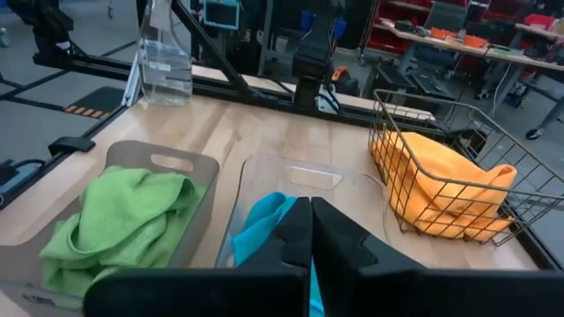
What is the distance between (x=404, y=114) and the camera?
0.775m

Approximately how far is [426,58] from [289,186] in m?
3.474

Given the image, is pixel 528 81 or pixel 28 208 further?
pixel 528 81

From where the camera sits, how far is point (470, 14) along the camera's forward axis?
3.821m

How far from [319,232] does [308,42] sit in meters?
0.588

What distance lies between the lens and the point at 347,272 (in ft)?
0.207

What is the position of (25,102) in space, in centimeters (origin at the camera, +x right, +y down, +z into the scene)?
(-186.7, -41.6, 204.1)

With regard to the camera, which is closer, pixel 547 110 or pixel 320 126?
pixel 320 126

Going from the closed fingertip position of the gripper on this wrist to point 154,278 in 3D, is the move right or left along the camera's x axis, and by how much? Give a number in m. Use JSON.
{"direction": "left", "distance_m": 0.026}

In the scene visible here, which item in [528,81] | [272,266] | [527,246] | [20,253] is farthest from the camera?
[528,81]

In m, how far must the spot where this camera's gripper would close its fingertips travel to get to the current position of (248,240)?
0.208

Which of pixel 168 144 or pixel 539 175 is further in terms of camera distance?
pixel 539 175

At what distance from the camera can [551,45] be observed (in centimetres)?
302.9

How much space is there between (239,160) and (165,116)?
0.201m

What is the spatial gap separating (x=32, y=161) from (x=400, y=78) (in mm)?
2347

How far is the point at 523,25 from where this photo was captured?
3.415 m

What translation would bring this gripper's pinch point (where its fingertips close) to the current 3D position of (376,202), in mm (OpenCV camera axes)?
(143, 51, 362)

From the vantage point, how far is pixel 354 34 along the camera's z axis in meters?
4.294

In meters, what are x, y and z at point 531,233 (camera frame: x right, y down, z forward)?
(0.390, 0.116, 0.445)

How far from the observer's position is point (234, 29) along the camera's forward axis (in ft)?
8.294

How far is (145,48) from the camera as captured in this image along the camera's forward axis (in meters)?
0.580

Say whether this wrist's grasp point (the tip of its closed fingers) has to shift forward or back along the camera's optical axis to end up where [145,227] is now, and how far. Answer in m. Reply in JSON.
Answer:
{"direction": "forward", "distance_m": 0.160}

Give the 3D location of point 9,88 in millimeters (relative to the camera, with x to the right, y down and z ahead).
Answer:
(-2124, -555, 2191)

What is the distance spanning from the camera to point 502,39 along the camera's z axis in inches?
133.55

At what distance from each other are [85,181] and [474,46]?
3399 mm

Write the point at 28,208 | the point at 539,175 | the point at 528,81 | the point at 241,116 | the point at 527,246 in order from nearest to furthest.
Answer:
1. the point at 28,208
2. the point at 527,246
3. the point at 241,116
4. the point at 539,175
5. the point at 528,81

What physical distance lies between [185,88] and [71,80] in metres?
2.535
